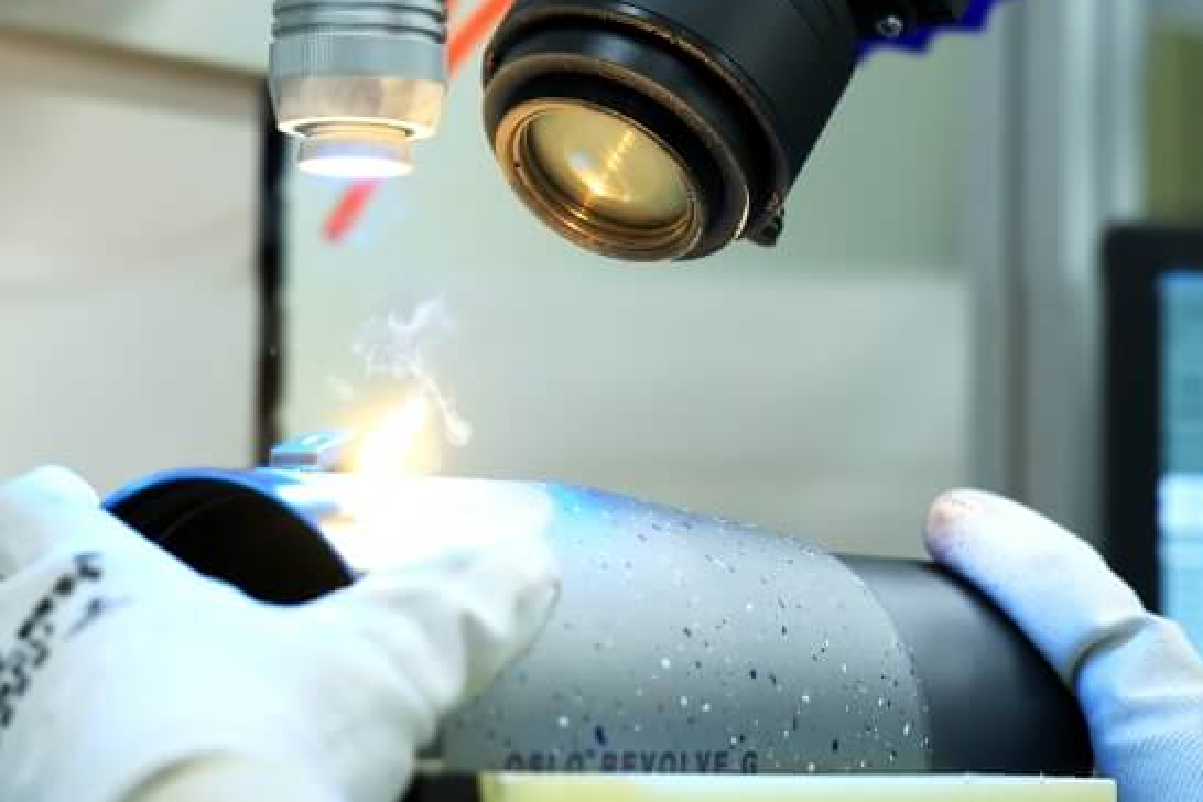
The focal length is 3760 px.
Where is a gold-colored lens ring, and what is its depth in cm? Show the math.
Pixel: (578, 208)
Opposite edges: (499, 131), (695, 245)
Apparent size = √((695 − 499)² + (245 − 131)²) = 227 px
Actual size ≈ 6.1 cm
Distance = focal length × actual size ÷ apparent size = 3760 × 6.1 ÷ 227 = 101.0 cm
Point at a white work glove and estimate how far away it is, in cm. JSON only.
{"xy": [1113, 684], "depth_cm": 104.2}
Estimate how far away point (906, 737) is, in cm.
97.3
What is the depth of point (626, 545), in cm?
93.5
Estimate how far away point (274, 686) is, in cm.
82.7
